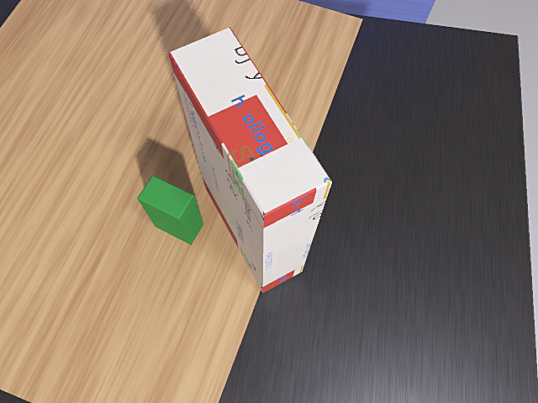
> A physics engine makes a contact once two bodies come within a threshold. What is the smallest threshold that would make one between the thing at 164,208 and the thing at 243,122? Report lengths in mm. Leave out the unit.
13
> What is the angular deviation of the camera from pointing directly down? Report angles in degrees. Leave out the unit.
22
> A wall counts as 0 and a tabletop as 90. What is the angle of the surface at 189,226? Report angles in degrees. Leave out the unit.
0
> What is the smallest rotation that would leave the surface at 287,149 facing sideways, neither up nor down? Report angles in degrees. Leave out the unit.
90
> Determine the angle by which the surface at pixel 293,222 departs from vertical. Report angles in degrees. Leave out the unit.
0
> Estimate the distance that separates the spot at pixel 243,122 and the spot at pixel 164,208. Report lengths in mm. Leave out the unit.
106
